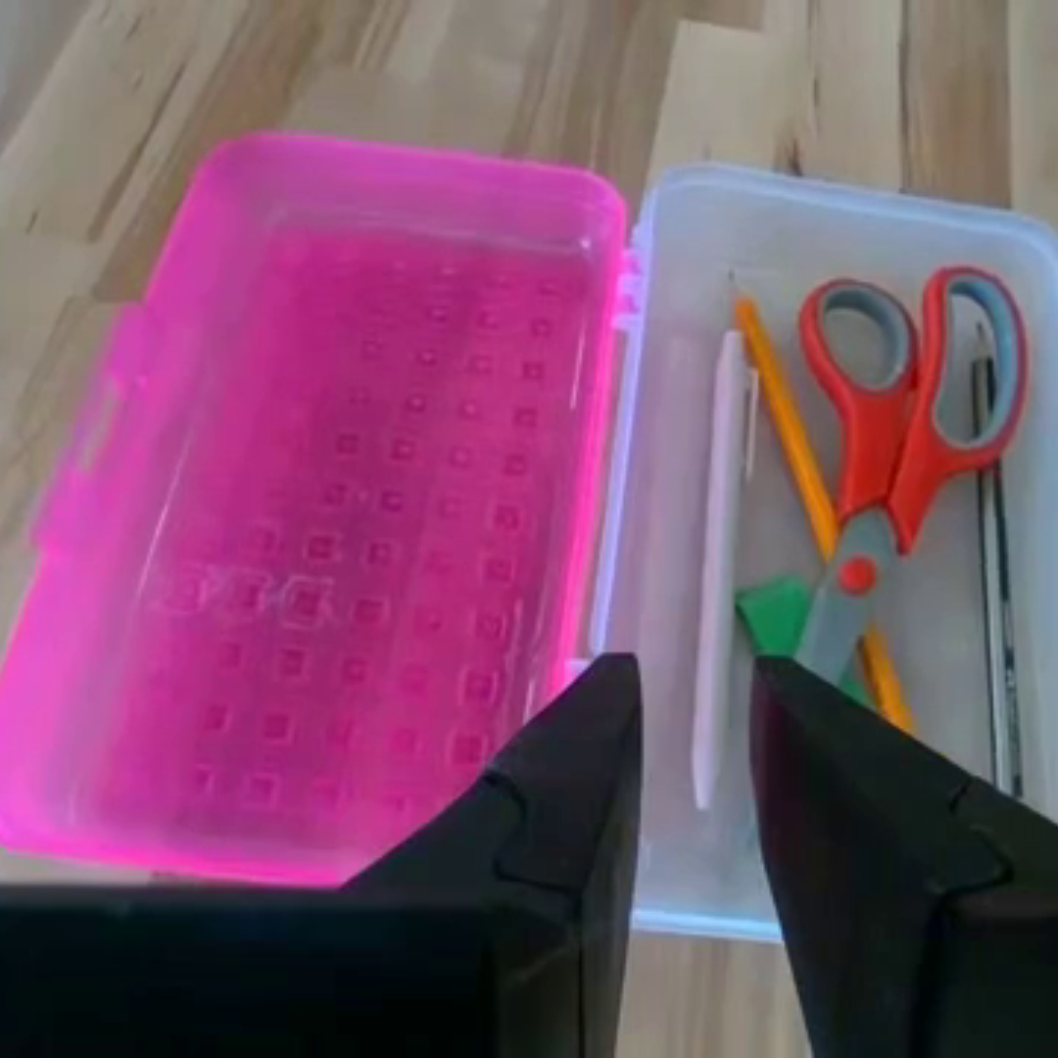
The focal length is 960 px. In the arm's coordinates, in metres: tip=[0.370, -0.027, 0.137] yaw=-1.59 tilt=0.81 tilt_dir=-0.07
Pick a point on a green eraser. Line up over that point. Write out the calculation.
Green eraser: pixel (771, 603)
Spot straight below the gripper: (638, 872)
Gap right in the image ≈ 0.038 m
Gap up in the image ≈ 0.071 m
Image right, in the arm's axes = (cos(yaw), sin(yaw)) = (cos(-1.59), sin(-1.59)) = (-0.019, -1.000)
Image up, in the arm's axes = (-sin(yaw), cos(yaw)) = (1.000, -0.019)
Move = gap right * image right + gap up * image up = 0.038 * (-0.019, -1.000) + 0.071 * (1.000, -0.019) = (0.070, -0.039) m
Goal = tip + move = (0.370, -0.027) + (0.070, -0.039) = (0.440, -0.066) m
Length of the move = sqrt(0.070^2 + (-0.039)^2) = 0.080 m
Lined up before moving (within 0.02 m)? 0.080 >= 0.02, so no
